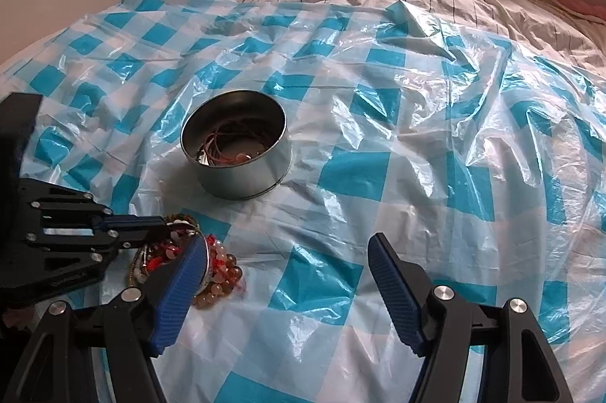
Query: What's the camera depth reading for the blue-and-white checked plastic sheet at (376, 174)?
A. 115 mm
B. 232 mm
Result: B. 232 mm
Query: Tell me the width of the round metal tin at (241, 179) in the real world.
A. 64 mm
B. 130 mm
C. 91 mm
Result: C. 91 mm
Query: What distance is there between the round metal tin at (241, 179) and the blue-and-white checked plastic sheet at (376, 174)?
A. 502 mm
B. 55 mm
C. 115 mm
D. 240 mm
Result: C. 115 mm
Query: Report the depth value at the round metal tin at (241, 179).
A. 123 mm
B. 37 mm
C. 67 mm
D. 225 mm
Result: D. 225 mm
